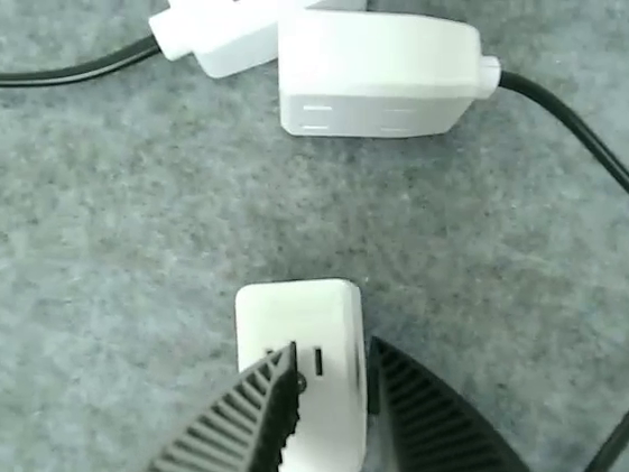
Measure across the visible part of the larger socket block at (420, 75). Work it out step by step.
Actual size ≈ 5.6 cm
Endpoints: (279, 72), (499, 77)
Apparent size = sqrt((499 - 279)^2 + (77 - 72)^2) = 220 px
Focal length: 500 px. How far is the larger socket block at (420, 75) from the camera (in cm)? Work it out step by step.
Depth = focal length * actual size / apparent size = 500 * 5.6 / 220 = 12.7 cm
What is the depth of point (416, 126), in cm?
13.7
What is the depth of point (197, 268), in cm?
14.2
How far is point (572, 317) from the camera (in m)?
0.15
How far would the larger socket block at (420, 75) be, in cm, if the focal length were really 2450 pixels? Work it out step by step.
Depth = focal length * actual size / apparent size = 2450 * 5.6 / 220 = 62.4 cm
